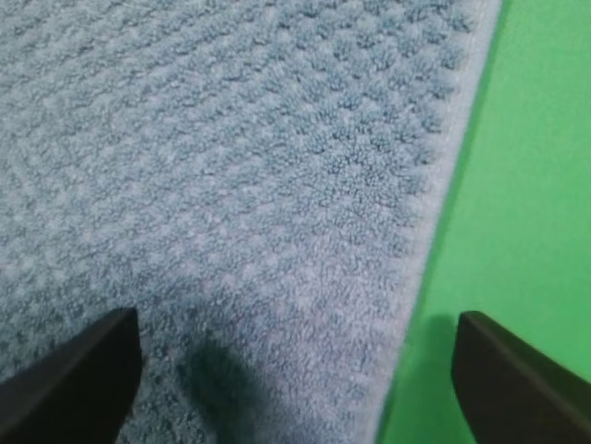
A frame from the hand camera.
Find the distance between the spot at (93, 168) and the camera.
146 mm
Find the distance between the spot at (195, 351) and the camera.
144 mm
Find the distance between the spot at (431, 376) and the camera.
136 mm
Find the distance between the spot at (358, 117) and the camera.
133 mm
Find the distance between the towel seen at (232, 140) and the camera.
138 mm
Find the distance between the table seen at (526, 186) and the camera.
129 mm
